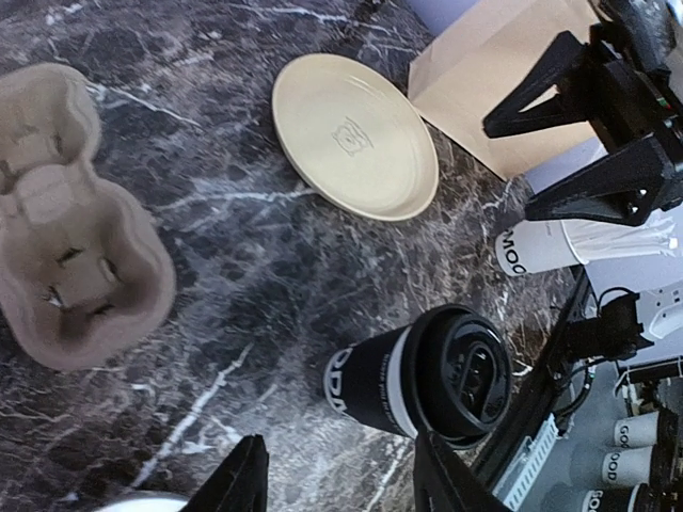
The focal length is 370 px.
Q1. I want a half-size crop that excludes the carrier seen at (75, 277). Which half do I discard, right or left?
A1. left

Q2. If the cup seen at (422, 373) tows the carrier seen at (75, 277) behind it, which way is the pair heading in the image, left or right?
A2. right

Q3. In the camera image, if the gripper moves a little to the right, is it moving toward or away from the cup seen at (422, 373)?
A3. toward

